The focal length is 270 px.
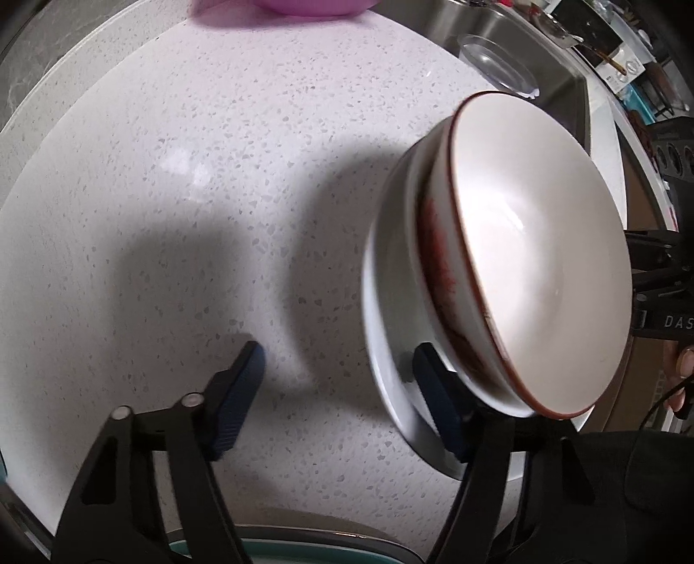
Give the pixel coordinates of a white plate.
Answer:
(385, 347)

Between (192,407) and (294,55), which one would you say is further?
(294,55)

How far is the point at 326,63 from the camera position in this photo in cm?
15.8

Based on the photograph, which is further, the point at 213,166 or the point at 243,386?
the point at 213,166

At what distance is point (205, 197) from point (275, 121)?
0.07 m

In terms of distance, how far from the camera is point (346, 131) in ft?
0.49

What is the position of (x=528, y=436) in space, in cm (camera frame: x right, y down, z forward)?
(5.5, 4.5, 5.3)

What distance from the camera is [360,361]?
0.13 meters

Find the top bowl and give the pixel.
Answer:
(541, 260)

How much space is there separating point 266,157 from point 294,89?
65mm

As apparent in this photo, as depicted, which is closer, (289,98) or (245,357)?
(245,357)

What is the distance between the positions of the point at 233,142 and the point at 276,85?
60mm

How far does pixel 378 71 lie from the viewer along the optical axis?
0.16 meters

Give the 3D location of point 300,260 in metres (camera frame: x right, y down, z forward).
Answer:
(-0.021, -0.011, 0.132)

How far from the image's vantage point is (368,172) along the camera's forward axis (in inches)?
5.71

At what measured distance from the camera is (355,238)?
138mm

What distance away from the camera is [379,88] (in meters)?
0.16

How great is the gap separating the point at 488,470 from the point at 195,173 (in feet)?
0.61

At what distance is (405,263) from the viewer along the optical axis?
0.10m
